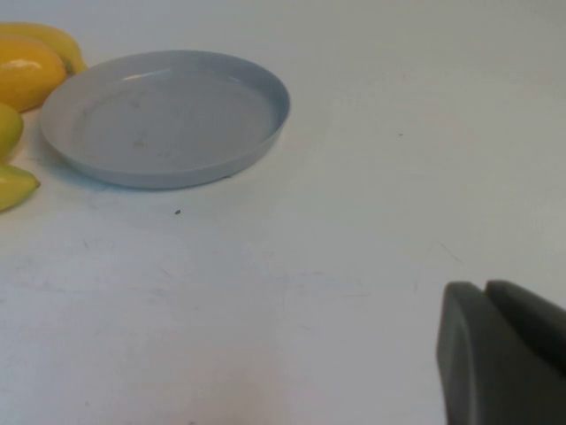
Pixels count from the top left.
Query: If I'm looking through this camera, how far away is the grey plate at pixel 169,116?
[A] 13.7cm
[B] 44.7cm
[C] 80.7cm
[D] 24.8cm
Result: B
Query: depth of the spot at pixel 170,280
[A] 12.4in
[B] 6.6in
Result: A
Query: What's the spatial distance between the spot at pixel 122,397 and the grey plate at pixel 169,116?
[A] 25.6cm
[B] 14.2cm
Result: A
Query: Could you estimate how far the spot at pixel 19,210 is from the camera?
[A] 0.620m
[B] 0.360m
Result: B
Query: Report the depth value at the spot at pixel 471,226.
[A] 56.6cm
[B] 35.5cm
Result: B
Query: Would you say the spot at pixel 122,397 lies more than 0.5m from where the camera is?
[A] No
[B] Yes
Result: A
